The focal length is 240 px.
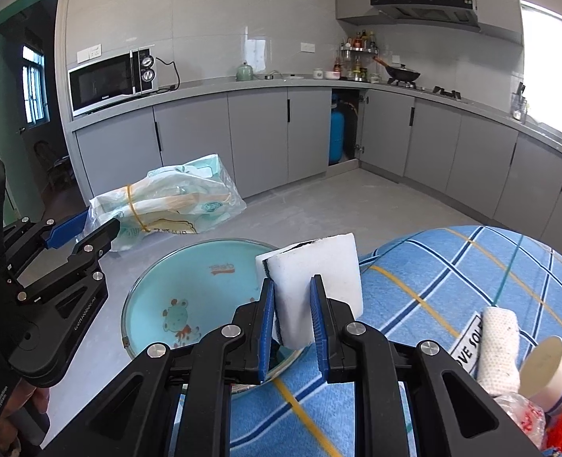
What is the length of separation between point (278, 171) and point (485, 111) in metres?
1.460

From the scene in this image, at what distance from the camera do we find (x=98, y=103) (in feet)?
2.644

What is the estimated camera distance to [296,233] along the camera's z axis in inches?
52.51

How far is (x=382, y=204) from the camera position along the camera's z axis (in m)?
1.575

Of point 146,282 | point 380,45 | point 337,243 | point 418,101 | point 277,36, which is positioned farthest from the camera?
point 380,45

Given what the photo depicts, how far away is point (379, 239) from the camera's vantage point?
4.178 ft

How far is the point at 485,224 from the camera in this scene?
130.3 cm

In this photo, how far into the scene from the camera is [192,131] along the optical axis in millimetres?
1095

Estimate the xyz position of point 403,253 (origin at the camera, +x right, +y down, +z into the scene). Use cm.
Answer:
(15.1, 3.1, 27.6)

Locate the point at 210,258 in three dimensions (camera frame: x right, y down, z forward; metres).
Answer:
(-0.102, 0.044, 0.343)

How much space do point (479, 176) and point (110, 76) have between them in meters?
2.252

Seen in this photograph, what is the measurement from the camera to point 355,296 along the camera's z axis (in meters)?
0.134

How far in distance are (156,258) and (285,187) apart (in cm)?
102.3

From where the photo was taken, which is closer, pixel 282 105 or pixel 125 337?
pixel 125 337

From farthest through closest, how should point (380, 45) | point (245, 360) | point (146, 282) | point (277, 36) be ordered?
point (380, 45) > point (277, 36) > point (146, 282) > point (245, 360)

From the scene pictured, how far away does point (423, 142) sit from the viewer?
150.5 cm

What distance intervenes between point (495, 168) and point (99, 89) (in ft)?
7.650

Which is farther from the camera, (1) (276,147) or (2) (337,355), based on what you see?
(1) (276,147)

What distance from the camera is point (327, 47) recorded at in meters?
1.878

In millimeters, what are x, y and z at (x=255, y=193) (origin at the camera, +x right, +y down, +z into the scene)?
(-165, -223, 1539)

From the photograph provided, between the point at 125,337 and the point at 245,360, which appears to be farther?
the point at 125,337

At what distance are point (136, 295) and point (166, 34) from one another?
5.678 feet

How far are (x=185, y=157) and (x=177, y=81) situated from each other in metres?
0.726
